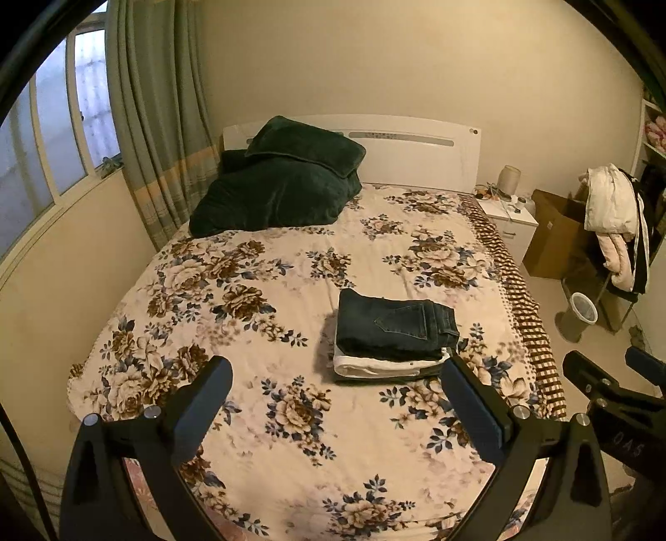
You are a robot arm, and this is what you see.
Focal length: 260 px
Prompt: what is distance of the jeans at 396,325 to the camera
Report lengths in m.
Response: 0.615 m from the camera.

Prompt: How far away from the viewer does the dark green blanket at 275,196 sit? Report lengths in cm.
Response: 120.4 cm.

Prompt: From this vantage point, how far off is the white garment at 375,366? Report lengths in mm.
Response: Looks like 578 mm.

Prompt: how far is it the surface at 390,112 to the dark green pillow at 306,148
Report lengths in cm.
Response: They're about 65.0 cm apart.

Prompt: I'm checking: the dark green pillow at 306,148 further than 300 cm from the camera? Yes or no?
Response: no

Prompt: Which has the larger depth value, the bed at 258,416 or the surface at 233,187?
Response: the surface at 233,187

